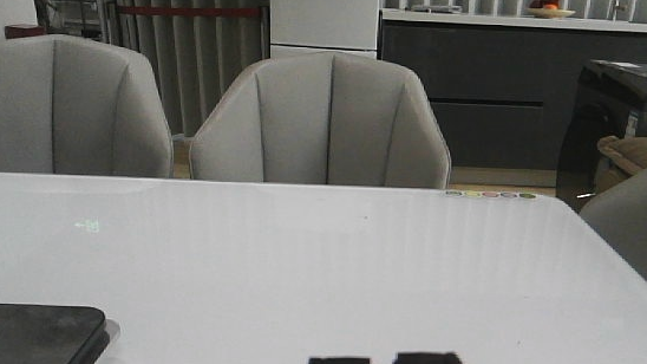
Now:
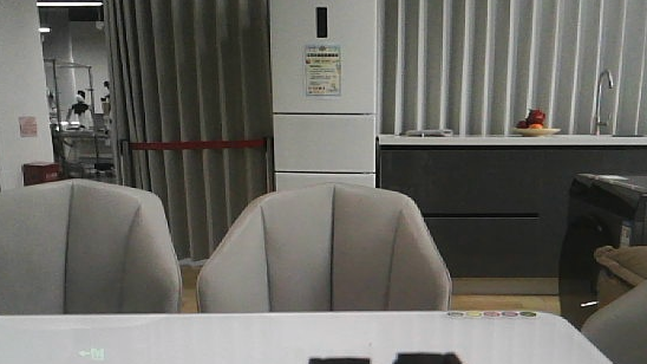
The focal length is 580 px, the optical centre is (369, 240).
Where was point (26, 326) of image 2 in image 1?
[13, 183]
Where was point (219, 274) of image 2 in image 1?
[211, 141]
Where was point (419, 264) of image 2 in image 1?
[419, 141]
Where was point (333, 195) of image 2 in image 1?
[332, 64]
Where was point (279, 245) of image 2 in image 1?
[274, 115]
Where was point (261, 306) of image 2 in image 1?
[255, 178]
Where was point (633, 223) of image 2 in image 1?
[641, 114]
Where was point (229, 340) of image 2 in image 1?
[222, 207]
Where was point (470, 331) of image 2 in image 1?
[467, 209]
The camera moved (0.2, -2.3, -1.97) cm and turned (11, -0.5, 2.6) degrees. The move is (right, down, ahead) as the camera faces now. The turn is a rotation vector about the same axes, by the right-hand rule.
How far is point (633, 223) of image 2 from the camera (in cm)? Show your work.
In image 1: (641, 114)
Lens distortion: small
Corrected for the turn = (641, 114) rotated by (-11, 0.5, -2.6) degrees = (637, 215)
Shift in y = 215 − 223 = -8 px, too small to triangulate
Estimated depth ≈ 178.7 cm
